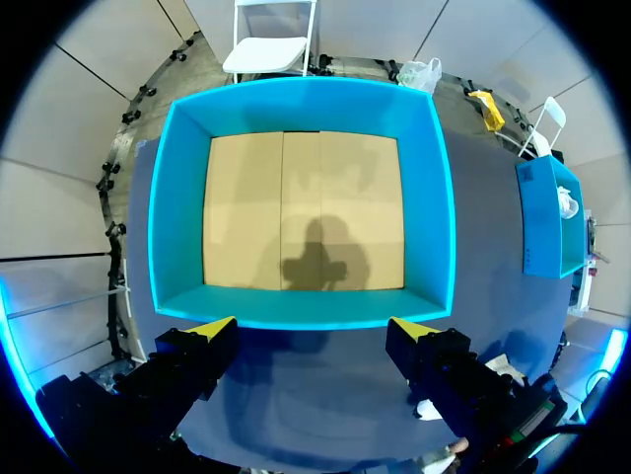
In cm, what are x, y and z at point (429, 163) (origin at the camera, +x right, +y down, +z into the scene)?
(15.9, -10.7, 24.1)

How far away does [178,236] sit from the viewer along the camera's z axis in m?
0.266

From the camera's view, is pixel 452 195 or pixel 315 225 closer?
pixel 452 195

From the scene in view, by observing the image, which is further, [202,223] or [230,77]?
[230,77]

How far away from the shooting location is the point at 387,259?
1.112 feet

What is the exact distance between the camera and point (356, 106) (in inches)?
10.15

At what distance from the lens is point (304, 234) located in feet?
1.115

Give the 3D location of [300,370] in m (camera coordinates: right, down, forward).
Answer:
(-0.026, 0.245, 0.343)

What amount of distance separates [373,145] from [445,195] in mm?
181

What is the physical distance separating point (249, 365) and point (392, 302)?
0.293 m

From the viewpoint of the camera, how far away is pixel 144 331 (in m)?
0.341

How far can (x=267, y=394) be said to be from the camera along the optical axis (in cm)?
34.3

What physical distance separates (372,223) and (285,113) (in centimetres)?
23.0

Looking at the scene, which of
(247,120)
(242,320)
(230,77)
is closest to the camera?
(242,320)

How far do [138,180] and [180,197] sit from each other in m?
0.233

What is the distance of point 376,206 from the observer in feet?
1.116

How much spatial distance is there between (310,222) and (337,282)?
0.109m

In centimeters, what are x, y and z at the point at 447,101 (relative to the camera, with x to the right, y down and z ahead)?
(106.0, -111.5, 112.0)

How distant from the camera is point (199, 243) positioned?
32.8 cm

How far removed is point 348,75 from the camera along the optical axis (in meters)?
1.124

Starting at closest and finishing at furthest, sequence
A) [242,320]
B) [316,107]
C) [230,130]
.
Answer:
[242,320], [316,107], [230,130]

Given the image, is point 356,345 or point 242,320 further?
point 356,345

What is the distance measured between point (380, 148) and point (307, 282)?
27.1 centimetres
